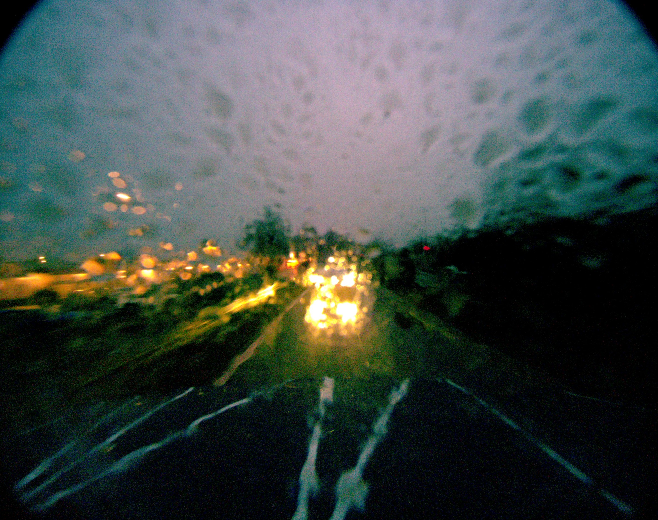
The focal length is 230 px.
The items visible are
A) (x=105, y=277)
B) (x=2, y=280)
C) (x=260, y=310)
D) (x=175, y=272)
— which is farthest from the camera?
(x=175, y=272)

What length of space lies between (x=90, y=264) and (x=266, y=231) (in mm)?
31179

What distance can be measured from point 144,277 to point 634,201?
54.3 meters

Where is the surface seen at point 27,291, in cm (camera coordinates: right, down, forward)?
(-3641, 341, 2779)

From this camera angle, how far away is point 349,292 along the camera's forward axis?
12143mm

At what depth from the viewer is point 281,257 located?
18.9 meters

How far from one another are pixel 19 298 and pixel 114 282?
387 inches

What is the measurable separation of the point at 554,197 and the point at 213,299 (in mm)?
24721

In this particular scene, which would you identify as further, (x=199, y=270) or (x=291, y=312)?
(x=199, y=270)

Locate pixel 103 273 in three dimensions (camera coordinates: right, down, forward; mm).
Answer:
(-34794, 1720, 35384)

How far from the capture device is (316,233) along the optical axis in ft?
106

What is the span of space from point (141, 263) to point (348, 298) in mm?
44988

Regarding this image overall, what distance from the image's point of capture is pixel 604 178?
2930 millimetres

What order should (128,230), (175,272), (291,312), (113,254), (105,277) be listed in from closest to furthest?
(291,312) → (128,230) → (105,277) → (175,272) → (113,254)

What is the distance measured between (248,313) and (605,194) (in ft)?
21.3

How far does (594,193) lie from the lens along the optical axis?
300 cm

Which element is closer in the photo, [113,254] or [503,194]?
[503,194]

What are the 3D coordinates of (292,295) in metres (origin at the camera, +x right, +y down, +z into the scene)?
(-1.99, 1.71, 12.01)

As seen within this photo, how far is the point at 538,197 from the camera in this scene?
11.1 ft

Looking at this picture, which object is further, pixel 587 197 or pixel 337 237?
pixel 337 237

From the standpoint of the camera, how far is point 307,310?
25.8 ft

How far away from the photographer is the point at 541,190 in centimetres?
339

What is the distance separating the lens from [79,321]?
12.7m
